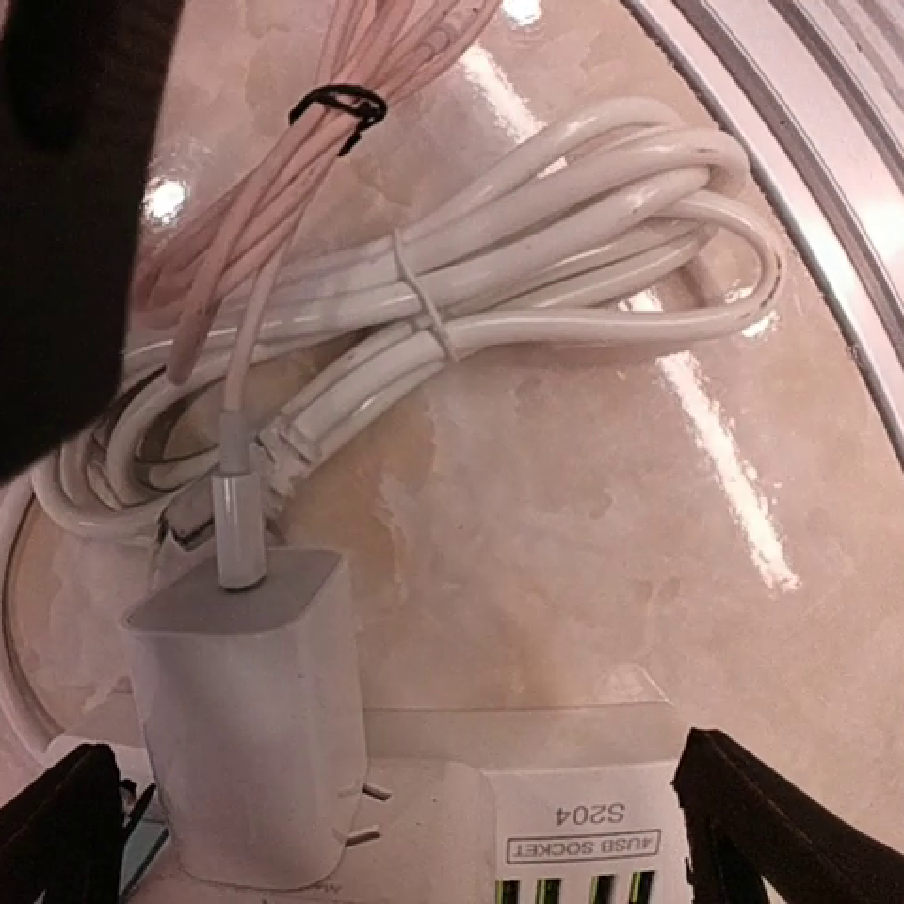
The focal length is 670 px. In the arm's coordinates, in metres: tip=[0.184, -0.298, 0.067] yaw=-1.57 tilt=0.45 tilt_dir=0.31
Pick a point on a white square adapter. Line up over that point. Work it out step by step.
White square adapter: at (247, 697)
Spot straight below the gripper: (432, 655)
Offset right in the picture ≈ -0.017 m
Offset up in the picture ≈ 0.020 m (measured parallel to the ground, though from here the point appears below the landing spot)
Picture right, in the arm's axes = (cos(yaw), sin(yaw)) = (cos(-1.57), sin(-1.57)) = (0.001, -1.000)
Picture up, in the arm's axes = (-sin(yaw), cos(yaw)) = (1.000, 0.001)
Move = offset right · picture right + offset up · picture up = -0.017 · (0.001, -1.000) + 0.020 · (1.000, 0.001) = (0.020, 0.017) m
Goal = tip + move = (0.184, -0.298) + (0.020, 0.017) = (0.204, -0.281) m
Length of the move = √(0.020² + 0.017²) = 0.026 m
Lined up already (within 0.02 m)? 0.026 ≥ 0.02, so no
